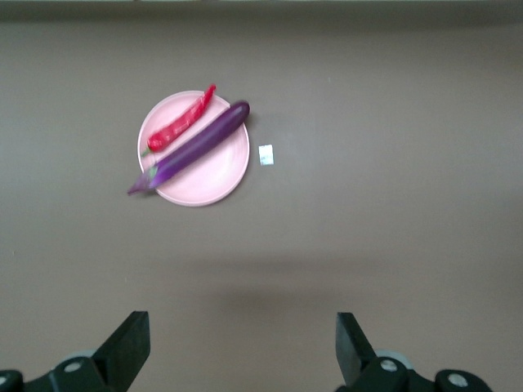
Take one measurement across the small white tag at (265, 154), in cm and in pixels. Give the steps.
True size: about 3.7 cm
Edges: (265, 144), (266, 165)
Apparent size = sqrt((266 - 265)^2 + (165 - 144)^2) = 21 px
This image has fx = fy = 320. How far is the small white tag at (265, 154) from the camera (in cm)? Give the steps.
Depth = focal length * true size / apparent size = 320 * 3.7 / 21 = 56.4 cm
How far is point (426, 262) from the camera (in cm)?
56.1
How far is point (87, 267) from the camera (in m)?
0.59
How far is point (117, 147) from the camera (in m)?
0.59
